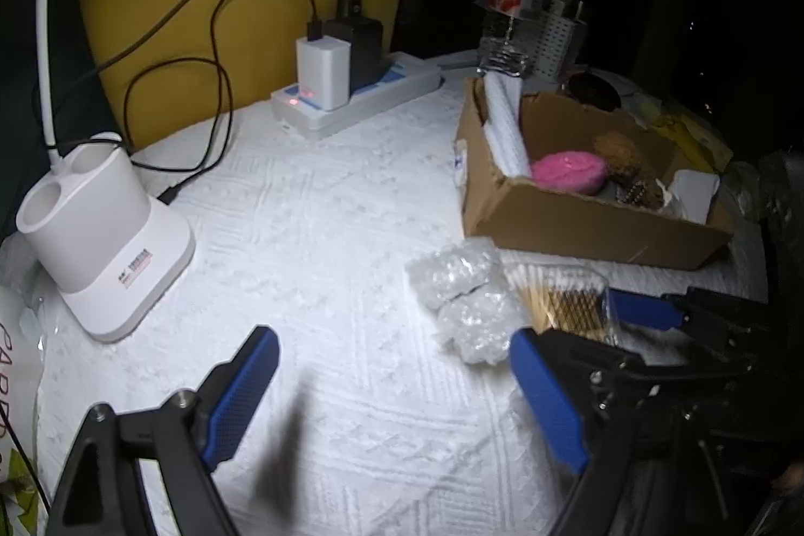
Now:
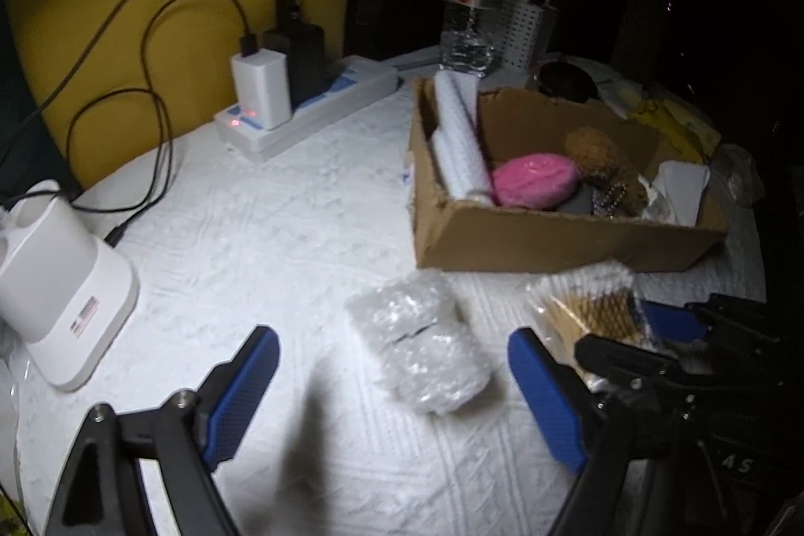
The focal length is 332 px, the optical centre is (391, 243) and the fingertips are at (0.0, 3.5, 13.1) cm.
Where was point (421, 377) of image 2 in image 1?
[475, 328]
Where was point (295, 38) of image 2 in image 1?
[357, 29]
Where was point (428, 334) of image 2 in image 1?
[481, 292]
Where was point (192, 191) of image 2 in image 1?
[248, 161]
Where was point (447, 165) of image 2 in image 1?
[497, 154]
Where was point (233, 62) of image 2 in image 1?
[299, 44]
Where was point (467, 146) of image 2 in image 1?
[514, 139]
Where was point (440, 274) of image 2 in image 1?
[491, 242]
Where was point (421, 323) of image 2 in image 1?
[475, 283]
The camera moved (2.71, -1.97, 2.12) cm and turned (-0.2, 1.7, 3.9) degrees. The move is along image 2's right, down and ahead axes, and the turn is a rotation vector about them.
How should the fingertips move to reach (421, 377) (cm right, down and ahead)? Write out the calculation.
Match in image 1: (475, 328)
Lens distortion: too large to triangulate
Depth ≈ 13.0 cm
Right of the camera ≈ 1.3 cm
Down from the camera ≈ 5.6 cm
Offset = (right, down, depth) - fingertips = (1.3, 5.6, 13.0) - (0.0, 3.5, 13.1) = (1.3, 2.1, -0.1) cm
Between the fingers? no
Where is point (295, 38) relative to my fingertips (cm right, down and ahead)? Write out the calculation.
Match in image 1: (357, 29)
Lens distortion: too large to triangulate
Depth ≈ 21.4 cm
Right of the camera ≈ -7.5 cm
Down from the camera ≈ -16.0 cm
Offset = (right, down, depth) - fingertips = (-7.5, -16.0, 21.4) - (0.0, 3.5, 13.1) = (-7.5, -19.5, 8.3) cm
Between the fingers? no
